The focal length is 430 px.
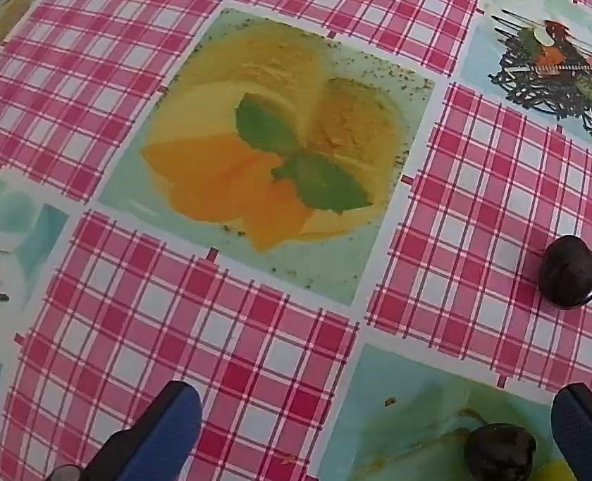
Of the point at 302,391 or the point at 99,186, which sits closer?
the point at 302,391

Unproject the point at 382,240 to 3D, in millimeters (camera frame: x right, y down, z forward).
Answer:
(34, 0, 166)

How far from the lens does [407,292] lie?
0.160 m

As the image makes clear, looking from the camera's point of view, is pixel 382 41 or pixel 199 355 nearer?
pixel 199 355

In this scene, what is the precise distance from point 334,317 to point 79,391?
104mm

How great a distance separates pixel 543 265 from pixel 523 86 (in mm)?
100

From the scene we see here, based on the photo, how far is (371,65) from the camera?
19.0 cm

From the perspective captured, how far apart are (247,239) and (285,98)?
0.066 metres

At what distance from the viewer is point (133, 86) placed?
186 millimetres

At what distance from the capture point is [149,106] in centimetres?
18.2

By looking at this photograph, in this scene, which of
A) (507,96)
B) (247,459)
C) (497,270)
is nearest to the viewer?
(247,459)

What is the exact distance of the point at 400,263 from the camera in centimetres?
16.4

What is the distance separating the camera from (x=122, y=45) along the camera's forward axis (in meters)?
0.193

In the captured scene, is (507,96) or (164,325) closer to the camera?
(164,325)

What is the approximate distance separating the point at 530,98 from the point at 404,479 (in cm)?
18.8

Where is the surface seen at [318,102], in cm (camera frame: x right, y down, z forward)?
(0.9, -6.1, 18.4)

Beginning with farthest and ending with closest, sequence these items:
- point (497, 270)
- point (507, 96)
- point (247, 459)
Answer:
point (507, 96), point (497, 270), point (247, 459)

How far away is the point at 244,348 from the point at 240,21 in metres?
0.155

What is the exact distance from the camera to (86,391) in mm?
146

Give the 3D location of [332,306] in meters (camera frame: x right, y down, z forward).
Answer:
(0.013, 0.025, 0.159)

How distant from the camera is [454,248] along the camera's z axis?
0.166 metres

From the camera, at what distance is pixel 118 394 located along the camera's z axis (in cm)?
14.7

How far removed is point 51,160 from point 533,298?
22.2 centimetres
